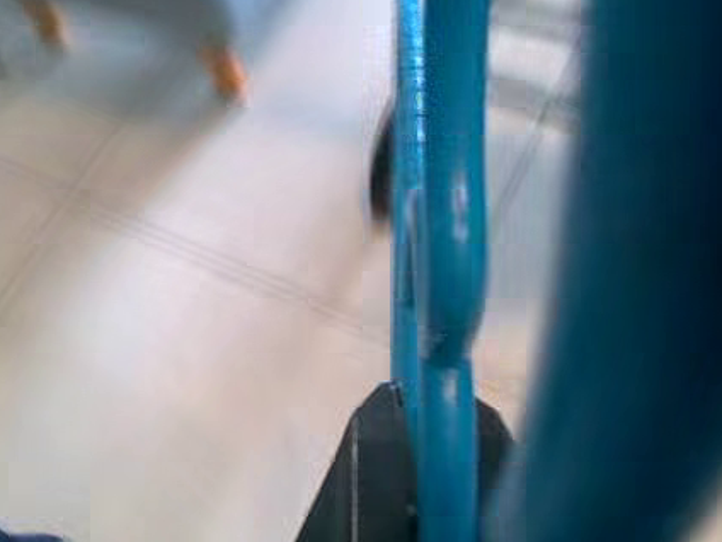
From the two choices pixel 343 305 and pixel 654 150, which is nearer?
pixel 654 150

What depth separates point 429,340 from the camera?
0.068 meters

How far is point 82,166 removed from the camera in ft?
3.416

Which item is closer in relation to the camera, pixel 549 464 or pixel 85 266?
pixel 549 464

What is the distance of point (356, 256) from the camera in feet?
2.962

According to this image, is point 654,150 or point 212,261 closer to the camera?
point 654,150

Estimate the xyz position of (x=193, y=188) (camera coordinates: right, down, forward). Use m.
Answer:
(-0.241, -0.118, 0.998)

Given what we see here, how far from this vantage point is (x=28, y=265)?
95.8 centimetres

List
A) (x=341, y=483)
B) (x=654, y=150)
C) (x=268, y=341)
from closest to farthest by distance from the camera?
(x=654, y=150)
(x=341, y=483)
(x=268, y=341)

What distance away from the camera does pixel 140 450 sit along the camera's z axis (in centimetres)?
81.1

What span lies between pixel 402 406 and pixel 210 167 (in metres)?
0.970

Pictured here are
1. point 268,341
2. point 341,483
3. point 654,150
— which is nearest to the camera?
point 654,150

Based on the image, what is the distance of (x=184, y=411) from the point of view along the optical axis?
827 mm

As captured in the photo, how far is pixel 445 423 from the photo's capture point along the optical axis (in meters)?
0.068

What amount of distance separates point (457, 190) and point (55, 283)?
96.8 cm

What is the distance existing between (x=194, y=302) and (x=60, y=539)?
1.053 ft

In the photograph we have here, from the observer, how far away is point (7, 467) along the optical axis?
0.816m

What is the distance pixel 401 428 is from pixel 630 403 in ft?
0.103

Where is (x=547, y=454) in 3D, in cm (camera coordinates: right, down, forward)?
(1.7, 1.7, 6.2)

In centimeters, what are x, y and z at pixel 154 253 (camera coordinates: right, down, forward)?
(-28.3, -2.5, 94.6)

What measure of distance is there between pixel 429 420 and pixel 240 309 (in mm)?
834

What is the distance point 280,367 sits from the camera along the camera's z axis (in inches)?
33.07

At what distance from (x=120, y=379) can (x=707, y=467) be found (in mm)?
873
